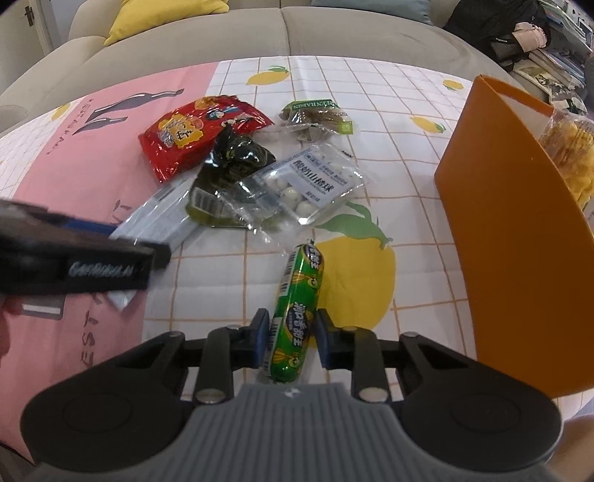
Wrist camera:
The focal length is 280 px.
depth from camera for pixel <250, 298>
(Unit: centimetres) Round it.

Around 18 cm

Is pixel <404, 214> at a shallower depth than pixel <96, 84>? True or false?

True

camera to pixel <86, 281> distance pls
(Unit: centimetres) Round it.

Around 10 cm

